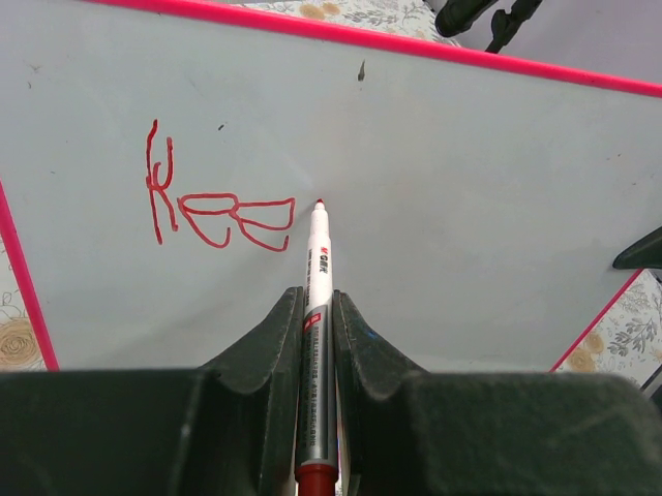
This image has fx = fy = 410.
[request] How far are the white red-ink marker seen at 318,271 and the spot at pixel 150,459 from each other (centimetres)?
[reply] 12
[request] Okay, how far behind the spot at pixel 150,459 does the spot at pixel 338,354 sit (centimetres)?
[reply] 6
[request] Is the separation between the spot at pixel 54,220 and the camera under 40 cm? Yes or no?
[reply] yes
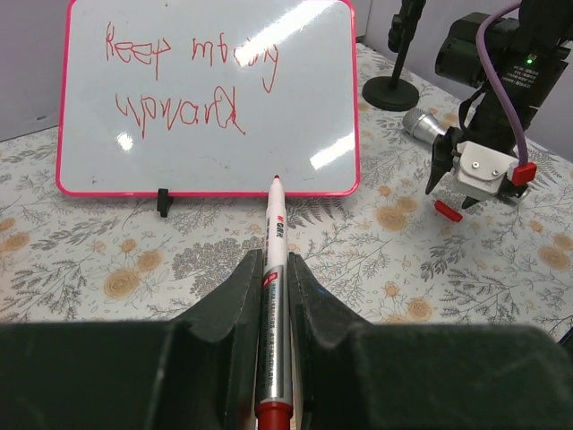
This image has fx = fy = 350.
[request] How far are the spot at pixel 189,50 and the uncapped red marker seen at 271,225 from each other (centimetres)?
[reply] 44
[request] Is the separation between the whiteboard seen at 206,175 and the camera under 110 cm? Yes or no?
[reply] yes
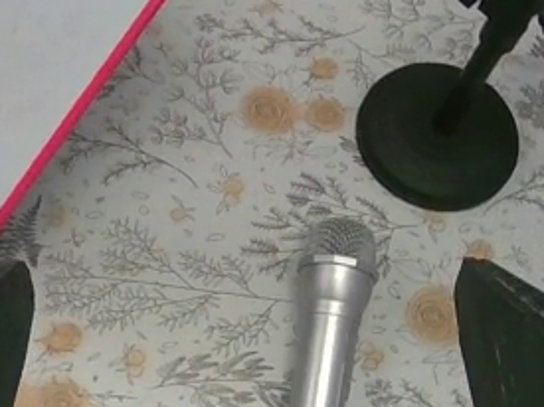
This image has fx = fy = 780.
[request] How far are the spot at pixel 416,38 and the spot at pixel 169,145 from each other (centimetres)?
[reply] 21
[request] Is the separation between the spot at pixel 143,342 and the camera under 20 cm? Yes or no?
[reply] no
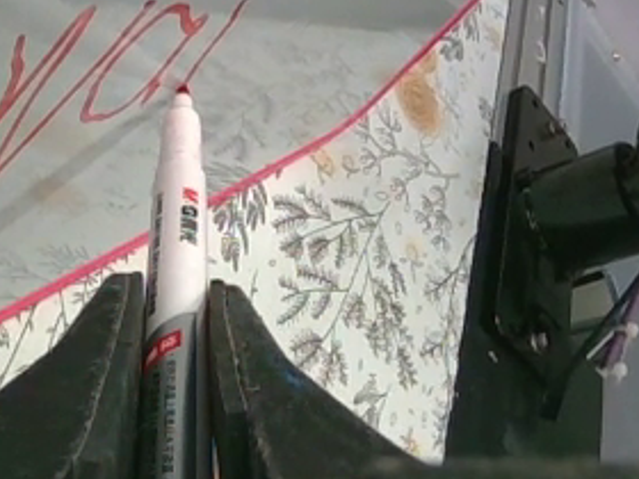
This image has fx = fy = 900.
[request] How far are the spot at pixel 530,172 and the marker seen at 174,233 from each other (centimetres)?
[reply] 42
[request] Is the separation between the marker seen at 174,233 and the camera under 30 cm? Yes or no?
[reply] yes
